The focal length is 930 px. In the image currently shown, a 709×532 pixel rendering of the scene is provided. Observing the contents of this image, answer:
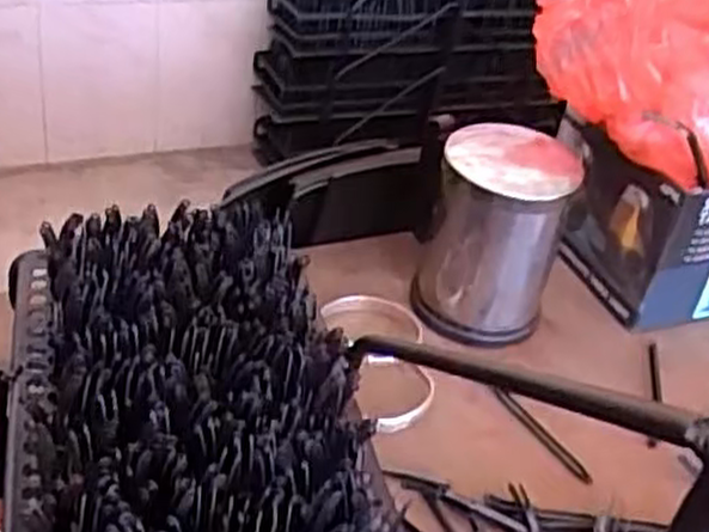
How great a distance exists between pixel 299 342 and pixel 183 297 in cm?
5.3

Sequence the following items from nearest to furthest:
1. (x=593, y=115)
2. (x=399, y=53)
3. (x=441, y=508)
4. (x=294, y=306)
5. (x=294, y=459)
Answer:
(x=294, y=459) < (x=294, y=306) < (x=441, y=508) < (x=593, y=115) < (x=399, y=53)

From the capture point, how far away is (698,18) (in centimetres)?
57.2

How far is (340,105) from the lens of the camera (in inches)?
65.10

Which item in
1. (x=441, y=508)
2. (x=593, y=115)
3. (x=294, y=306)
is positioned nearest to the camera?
(x=294, y=306)

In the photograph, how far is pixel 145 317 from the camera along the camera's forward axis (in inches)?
14.78

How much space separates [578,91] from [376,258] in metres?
0.172

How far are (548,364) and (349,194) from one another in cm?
16.8

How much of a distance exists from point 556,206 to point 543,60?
97 mm

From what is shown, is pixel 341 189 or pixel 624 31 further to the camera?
pixel 341 189

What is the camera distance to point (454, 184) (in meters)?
0.539

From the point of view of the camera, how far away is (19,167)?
1621 mm

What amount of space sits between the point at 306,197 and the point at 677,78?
0.813 feet

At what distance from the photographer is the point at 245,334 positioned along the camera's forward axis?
1.254 ft

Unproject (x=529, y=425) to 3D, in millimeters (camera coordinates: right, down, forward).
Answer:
(100, 91, 540)

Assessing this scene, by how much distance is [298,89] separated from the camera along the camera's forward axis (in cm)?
159.6

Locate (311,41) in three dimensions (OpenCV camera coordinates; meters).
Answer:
(-0.073, -0.379, 1.571)

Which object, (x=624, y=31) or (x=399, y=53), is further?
(x=399, y=53)

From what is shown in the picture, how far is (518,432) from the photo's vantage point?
0.532 meters

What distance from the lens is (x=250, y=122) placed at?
171.3cm

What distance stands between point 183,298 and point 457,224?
0.708 feet

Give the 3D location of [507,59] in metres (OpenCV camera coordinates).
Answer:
(0.277, -0.375, 1.695)

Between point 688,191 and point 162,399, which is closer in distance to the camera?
point 162,399
